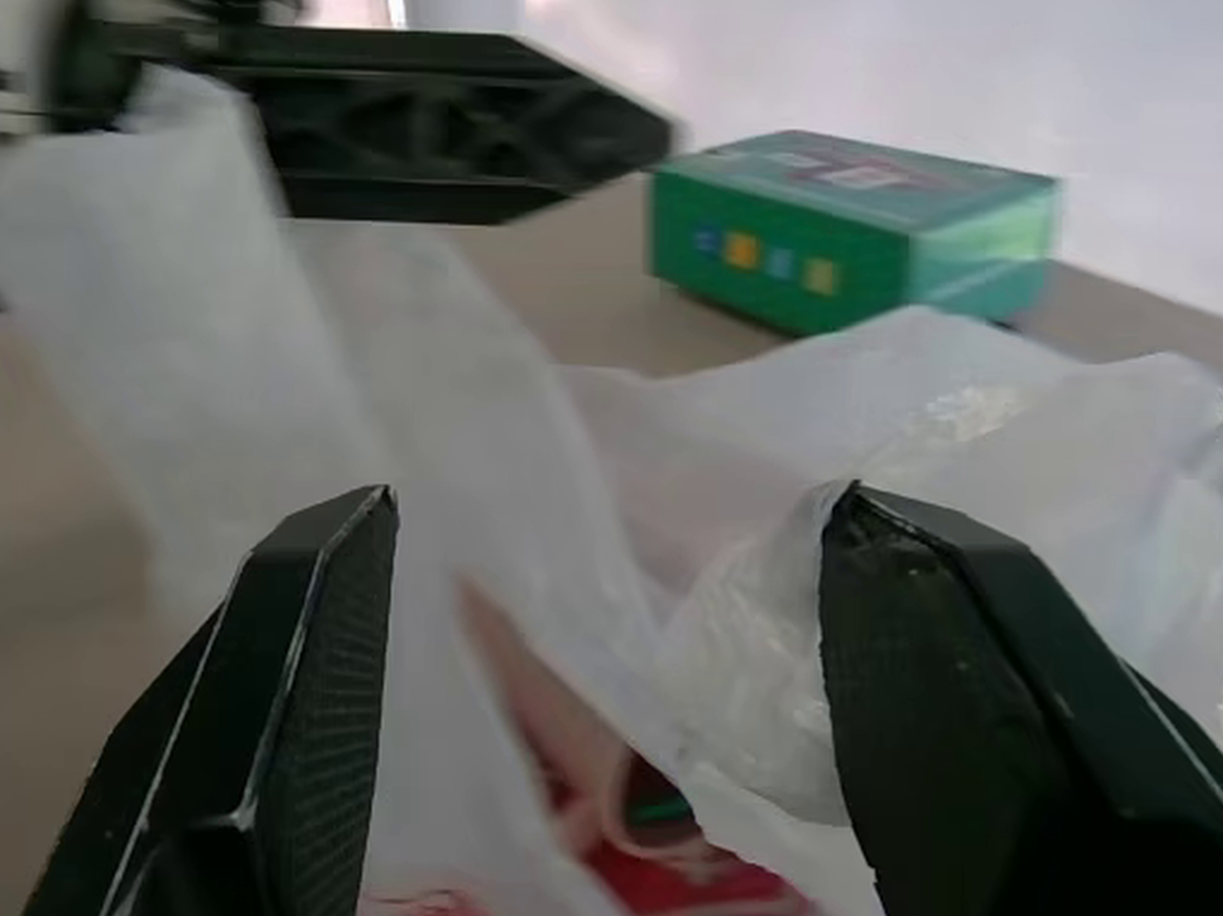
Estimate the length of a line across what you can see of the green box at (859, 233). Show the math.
Actual size ≈ 21.0 cm
Edge pixels: (651, 233), (1053, 233)
Size in pixels = 1053 − 651 = 402 px
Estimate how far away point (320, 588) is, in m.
0.073
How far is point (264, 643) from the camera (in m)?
0.067
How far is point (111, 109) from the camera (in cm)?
16.0
